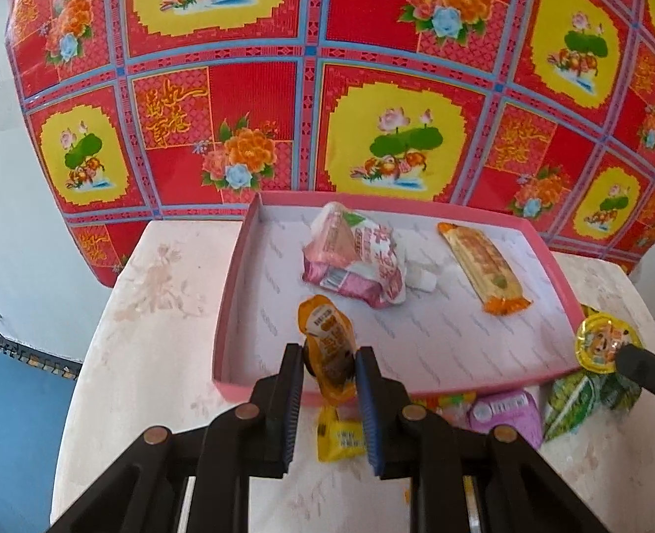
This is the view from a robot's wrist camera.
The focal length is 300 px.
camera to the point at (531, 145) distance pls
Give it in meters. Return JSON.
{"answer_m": 0.208}
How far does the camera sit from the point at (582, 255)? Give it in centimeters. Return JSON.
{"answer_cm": 31.0}
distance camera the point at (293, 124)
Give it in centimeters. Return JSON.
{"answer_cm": 20.9}
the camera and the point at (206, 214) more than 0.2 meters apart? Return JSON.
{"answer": true}
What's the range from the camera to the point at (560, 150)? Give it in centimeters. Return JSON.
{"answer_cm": 20.5}
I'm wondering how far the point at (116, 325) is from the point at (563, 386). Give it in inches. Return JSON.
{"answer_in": 12.5}
